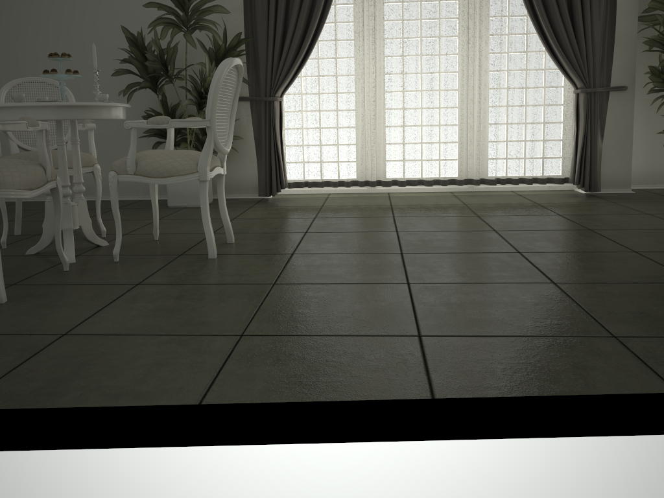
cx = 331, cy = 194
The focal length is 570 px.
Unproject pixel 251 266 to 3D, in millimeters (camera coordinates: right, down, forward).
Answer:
(-401, 354, 2845)

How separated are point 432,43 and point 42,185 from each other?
12.0 ft

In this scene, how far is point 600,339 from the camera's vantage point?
5.89ft

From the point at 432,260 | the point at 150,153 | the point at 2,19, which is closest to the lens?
the point at 432,260

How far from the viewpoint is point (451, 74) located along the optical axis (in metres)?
5.27

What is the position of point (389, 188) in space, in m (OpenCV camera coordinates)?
(0.57, -0.06, 5.71)

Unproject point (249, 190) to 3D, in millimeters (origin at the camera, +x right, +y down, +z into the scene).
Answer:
(-797, -44, 5564)

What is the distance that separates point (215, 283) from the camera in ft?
8.37

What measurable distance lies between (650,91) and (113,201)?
4622mm

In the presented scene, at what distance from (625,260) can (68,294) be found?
257 centimetres

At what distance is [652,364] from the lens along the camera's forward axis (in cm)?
160

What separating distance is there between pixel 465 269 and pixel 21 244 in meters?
2.69

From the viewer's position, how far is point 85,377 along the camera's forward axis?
5.28 ft

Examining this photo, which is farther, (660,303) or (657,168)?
(657,168)

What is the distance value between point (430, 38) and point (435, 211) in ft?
5.61

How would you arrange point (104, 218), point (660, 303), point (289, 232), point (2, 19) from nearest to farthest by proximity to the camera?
point (660, 303) < point (289, 232) < point (104, 218) < point (2, 19)

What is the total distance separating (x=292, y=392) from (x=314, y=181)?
4.02 meters

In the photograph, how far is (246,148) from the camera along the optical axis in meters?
5.52

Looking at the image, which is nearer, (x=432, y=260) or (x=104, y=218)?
(x=432, y=260)

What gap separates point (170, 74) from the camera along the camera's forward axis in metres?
4.69

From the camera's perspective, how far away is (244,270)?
9.05ft

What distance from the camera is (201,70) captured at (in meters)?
4.87

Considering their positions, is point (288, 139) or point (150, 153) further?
point (288, 139)
